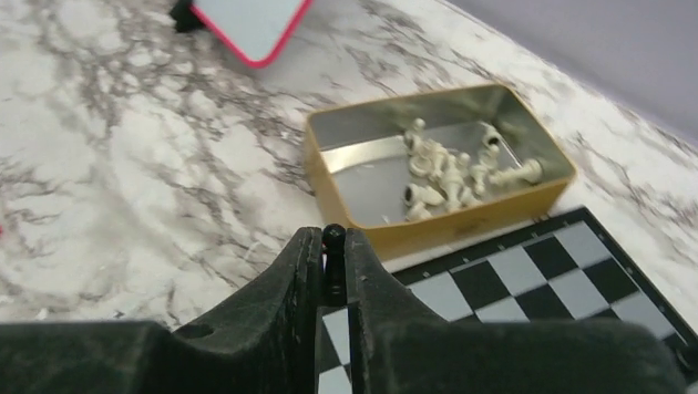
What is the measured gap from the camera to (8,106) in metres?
0.406

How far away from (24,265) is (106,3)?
1.055ft

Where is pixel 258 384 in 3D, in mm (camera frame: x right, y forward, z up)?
(-11, 57, -22)

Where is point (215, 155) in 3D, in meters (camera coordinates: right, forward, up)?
(-0.111, 0.400, 0.035)

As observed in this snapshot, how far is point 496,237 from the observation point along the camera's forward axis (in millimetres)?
363

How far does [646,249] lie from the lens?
0.393 m

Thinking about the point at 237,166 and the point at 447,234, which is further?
the point at 237,166

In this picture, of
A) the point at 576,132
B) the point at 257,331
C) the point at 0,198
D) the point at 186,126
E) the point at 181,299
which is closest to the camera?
the point at 257,331

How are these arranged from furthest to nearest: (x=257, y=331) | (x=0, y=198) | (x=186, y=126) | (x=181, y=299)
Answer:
(x=186, y=126) → (x=0, y=198) → (x=181, y=299) → (x=257, y=331)

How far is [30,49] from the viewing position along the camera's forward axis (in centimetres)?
45.3

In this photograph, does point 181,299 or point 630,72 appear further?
point 630,72

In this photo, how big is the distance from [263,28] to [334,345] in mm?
281

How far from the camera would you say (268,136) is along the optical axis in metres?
0.420

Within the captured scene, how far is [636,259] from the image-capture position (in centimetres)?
38.6

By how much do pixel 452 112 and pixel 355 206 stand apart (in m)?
0.132

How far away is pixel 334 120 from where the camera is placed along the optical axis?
1.272 ft

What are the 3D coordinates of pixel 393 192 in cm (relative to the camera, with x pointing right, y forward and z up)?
(3.7, 39.7, 0.4)

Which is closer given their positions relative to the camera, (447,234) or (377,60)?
(447,234)

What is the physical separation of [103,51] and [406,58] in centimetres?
30.7

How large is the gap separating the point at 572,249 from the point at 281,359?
342 millimetres

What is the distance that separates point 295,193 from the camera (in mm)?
386

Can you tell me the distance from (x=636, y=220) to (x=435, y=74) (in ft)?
0.770

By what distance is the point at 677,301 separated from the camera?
366 mm
